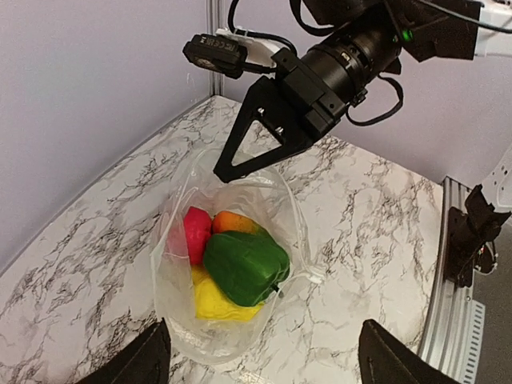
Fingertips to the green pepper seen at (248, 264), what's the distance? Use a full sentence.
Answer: The separation between the fingertips and the green pepper seen at (248, 264) measures 15.8 centimetres.
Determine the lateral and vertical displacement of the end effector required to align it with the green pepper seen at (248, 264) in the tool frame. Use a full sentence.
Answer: In gripper coordinates, pointing the fingers straight at the green pepper seen at (248, 264) calls for a shift of 1.3 centimetres left and 7.5 centimetres down.
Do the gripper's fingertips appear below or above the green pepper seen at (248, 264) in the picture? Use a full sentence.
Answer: The gripper's fingertips appear below the green pepper seen at (248, 264) in the picture.
